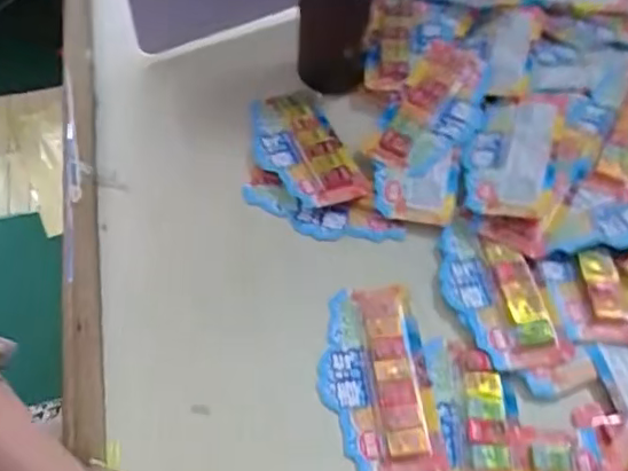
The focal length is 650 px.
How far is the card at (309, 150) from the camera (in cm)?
57.9
